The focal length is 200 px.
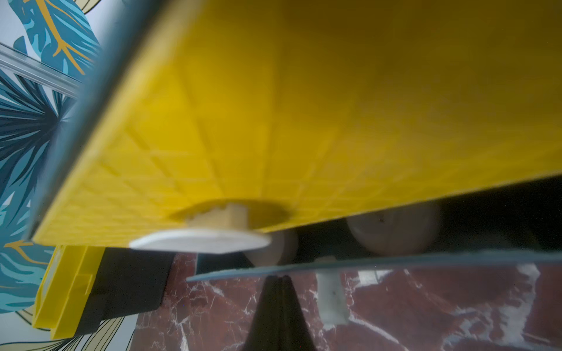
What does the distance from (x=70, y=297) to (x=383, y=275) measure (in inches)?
17.97

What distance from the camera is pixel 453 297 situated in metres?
0.155

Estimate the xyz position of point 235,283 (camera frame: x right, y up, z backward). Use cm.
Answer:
(-6.3, -16.1, -30.5)

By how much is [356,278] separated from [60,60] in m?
0.687

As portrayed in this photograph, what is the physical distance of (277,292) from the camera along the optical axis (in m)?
0.080

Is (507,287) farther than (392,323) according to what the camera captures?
No

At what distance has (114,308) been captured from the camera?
35.4 centimetres

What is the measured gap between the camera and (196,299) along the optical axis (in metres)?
0.354

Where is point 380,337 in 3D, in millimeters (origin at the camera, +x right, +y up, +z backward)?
(94, -138, -177)

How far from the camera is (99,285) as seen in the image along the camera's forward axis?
336mm

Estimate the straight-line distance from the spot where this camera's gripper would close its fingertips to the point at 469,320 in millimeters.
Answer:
162

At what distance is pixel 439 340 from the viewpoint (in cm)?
15.4

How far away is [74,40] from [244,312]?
0.566 metres

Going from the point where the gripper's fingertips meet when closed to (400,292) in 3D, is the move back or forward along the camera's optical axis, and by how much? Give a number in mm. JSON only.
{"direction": "forward", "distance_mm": 82}

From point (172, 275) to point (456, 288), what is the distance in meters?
0.471

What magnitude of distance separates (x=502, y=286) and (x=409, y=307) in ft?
0.209

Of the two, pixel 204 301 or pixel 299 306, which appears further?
pixel 204 301

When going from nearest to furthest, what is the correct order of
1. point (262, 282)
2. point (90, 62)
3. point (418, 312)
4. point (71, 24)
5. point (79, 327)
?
point (418, 312) < point (262, 282) < point (79, 327) < point (71, 24) < point (90, 62)

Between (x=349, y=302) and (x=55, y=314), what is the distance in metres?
0.437

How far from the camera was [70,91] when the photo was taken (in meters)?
0.482

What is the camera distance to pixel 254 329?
63 mm

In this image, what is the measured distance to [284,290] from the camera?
0.080m

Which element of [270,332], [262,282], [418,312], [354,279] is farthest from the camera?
[262,282]

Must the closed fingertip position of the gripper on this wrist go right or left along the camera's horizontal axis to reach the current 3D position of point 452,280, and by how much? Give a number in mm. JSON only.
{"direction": "right", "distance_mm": 141}

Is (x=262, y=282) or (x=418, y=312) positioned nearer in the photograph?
(x=418, y=312)

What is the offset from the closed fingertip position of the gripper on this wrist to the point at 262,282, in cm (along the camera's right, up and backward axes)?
(-2.0, -9.2, -17.9)

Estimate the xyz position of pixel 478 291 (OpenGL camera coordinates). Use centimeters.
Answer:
(15.3, -8.3, -14.8)
